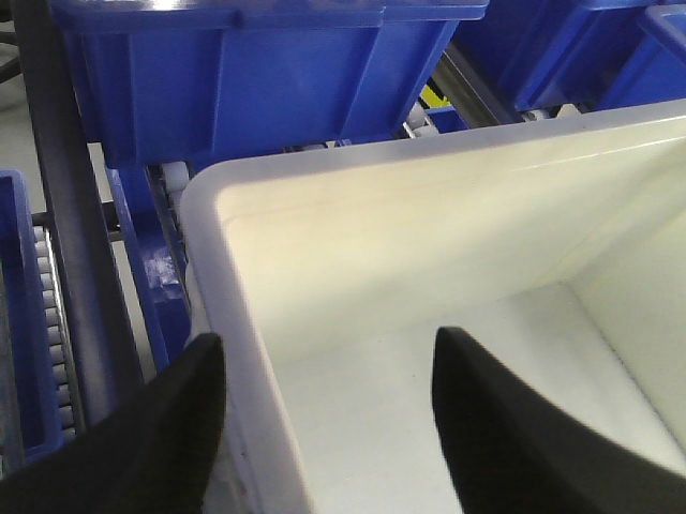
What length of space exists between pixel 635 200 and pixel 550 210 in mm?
88

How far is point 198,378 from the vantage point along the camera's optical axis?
3.78 inches

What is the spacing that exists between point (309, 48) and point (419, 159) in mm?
231

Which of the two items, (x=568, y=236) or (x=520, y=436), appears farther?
(x=568, y=236)

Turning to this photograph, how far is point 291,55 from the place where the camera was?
43.5 cm

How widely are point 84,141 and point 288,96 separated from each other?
0.175m

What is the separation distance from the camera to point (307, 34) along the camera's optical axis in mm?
425

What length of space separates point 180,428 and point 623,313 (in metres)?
0.443

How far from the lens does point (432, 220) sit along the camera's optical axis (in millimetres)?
284

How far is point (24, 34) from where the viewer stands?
45.6cm

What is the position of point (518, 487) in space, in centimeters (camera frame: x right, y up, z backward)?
(2.6, -3.5, -7.5)

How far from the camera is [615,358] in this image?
449 mm

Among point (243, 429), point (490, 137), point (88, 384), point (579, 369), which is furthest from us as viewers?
point (579, 369)

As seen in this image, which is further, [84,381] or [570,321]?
[570,321]

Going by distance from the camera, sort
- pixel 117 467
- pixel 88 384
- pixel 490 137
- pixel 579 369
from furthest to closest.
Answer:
pixel 579 369, pixel 88 384, pixel 490 137, pixel 117 467

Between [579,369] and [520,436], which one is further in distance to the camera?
[579,369]

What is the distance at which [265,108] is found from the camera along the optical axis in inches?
18.41

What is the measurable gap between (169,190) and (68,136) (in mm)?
108

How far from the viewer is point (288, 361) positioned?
0.370 m

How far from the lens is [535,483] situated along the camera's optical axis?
6.9 cm

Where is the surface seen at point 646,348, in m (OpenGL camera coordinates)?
(0.253, -0.091, -0.427)

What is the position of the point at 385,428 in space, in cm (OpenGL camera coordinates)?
(3.8, -13.4, -36.7)

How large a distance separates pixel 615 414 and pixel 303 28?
0.384 metres
